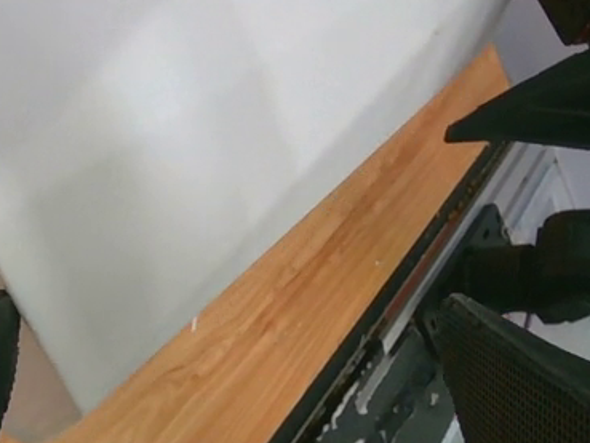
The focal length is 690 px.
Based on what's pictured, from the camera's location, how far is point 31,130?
0.14 metres

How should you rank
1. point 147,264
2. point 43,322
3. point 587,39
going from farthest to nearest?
point 587,39, point 147,264, point 43,322

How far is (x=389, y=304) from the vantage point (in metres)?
0.59

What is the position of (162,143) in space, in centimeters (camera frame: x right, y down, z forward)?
(-3.2, -1.9, 16.4)

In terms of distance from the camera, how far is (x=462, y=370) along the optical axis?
13.4 cm

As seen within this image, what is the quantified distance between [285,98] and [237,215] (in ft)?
0.12

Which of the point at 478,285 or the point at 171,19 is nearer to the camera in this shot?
the point at 171,19

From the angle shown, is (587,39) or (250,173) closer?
(250,173)

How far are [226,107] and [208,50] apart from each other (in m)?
0.01

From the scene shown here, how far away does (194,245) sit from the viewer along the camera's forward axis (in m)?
0.18

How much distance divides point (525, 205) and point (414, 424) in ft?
1.12

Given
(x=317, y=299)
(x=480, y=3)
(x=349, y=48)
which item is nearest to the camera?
(x=349, y=48)

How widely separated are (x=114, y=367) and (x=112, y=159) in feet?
0.17

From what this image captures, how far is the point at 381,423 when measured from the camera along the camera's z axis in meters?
0.56

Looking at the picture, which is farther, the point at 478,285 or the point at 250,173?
the point at 478,285

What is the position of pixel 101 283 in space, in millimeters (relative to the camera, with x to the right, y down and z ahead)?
(-45, 14, 157)

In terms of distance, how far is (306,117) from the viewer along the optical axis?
0.670 ft

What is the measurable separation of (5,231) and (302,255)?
1.250ft

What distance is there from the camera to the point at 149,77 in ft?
0.52

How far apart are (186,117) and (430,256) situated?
50.9cm

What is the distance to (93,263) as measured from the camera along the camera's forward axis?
154 millimetres

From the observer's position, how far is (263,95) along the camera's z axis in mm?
188

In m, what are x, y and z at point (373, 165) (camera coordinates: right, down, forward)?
(0.065, -0.048, 0.595)
